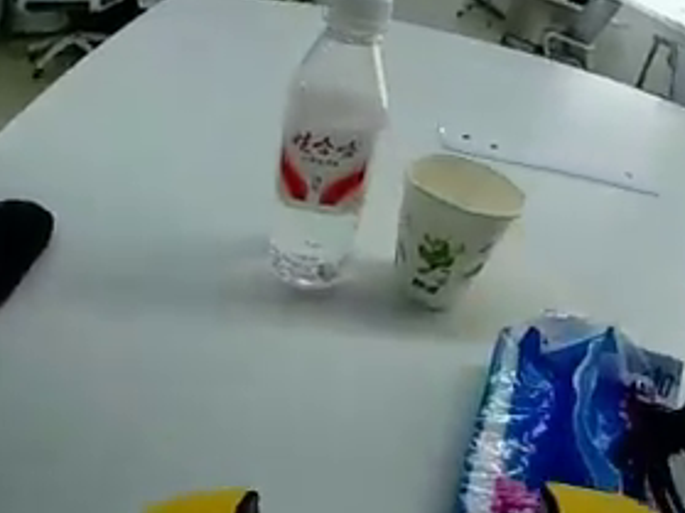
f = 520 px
If a gradient fades the image to black at its top edge, which of the paper cup or the white cap @ x=359, y=11 would be dimmed more? the white cap
To drag a selection box from the center of the paper cup to the center of the white cap @ x=359, y=11 in top-origin pixel coordinates, would the y displacement be negative or positive? negative
